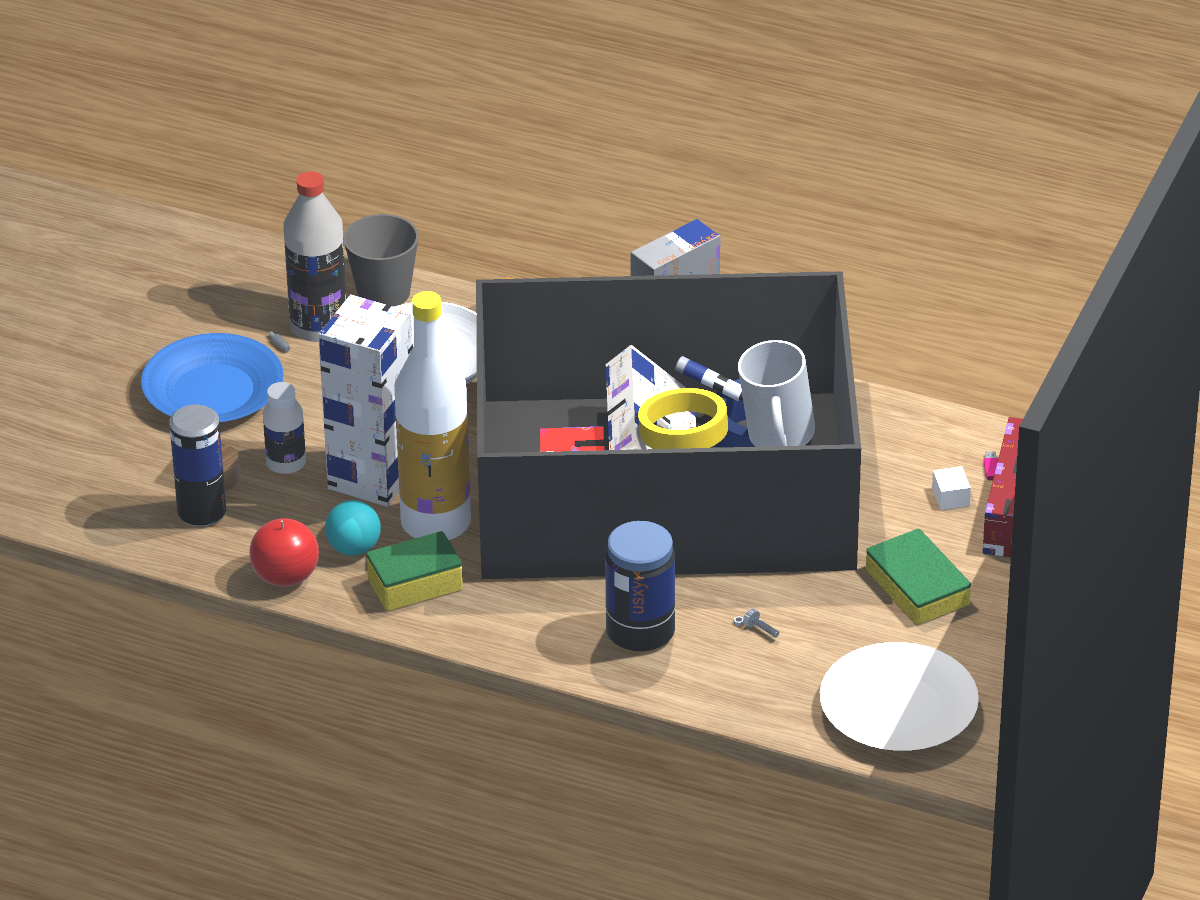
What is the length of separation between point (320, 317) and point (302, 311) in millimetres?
21

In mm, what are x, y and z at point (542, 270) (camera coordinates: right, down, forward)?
(-79, -248, 6410)

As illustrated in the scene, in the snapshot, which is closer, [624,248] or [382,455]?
[382,455]

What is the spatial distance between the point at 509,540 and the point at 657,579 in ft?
0.658

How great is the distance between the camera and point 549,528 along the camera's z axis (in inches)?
193.03

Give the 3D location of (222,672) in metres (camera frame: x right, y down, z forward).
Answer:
(-0.470, 0.277, 5.793)

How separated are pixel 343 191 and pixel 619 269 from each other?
0.430 m

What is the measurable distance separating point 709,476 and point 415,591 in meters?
0.335

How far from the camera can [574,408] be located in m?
5.158

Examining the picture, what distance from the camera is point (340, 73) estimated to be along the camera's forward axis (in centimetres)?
677.1

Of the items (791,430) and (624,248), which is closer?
(791,430)

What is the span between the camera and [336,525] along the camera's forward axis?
4.942m

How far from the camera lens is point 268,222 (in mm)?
6499

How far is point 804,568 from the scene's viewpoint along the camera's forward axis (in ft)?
16.234

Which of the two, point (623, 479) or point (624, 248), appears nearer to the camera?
point (623, 479)

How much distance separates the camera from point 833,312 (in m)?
5.100

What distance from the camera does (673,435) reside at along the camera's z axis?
4.925 meters
